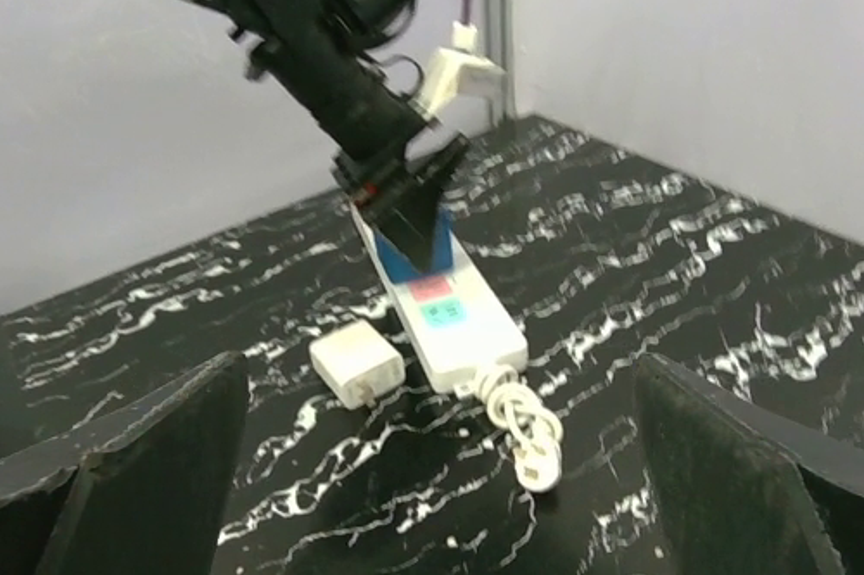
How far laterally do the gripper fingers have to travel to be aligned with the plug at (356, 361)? Close to 6.6 centimetres to the left.
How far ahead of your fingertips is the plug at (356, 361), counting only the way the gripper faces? Approximately 20.9 centimetres.
